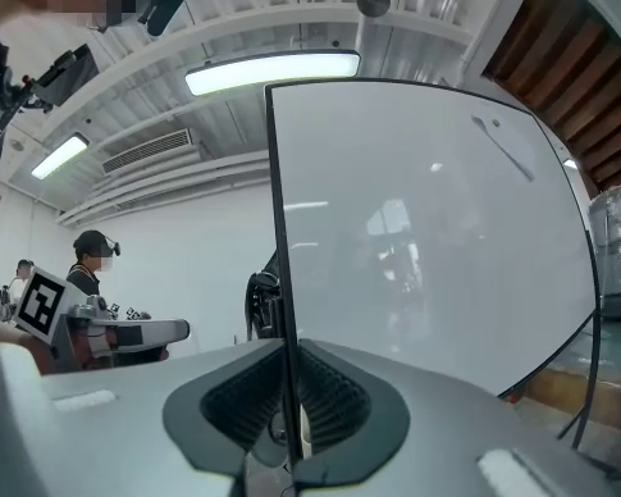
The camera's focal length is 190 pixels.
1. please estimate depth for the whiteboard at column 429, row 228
Roughly 37.2cm.
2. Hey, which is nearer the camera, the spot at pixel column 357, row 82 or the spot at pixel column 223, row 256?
Looks like the spot at pixel column 357, row 82.
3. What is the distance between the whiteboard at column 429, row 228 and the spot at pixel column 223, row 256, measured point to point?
Best guess: 232.2cm.
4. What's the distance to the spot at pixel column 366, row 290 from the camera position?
It's about 34.2cm away.
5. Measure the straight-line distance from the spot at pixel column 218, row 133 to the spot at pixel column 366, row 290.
248.4cm
